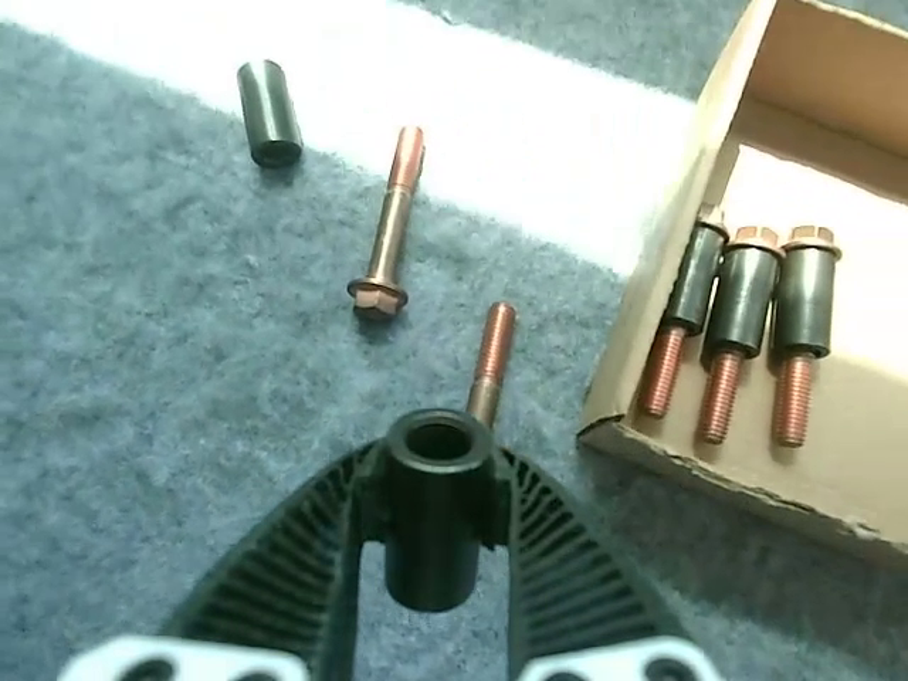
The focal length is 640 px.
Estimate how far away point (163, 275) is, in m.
0.222
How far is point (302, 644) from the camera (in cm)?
7.8
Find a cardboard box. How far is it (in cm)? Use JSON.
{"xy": [681, 241], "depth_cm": 18.0}
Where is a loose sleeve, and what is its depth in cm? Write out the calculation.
Pixel: (267, 112)
Edge pixels: (255, 62), (281, 168)
Apparent size = sqrt((281 - 255)^2 + (168 - 62)^2) = 109 px
True size ≈ 3.8 cm
Depth = focal length * true size / apparent size = 640 * 3.8 / 109 = 22.3 cm
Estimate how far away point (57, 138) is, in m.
0.234
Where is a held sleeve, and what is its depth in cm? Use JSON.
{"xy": [429, 545], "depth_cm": 11.8}
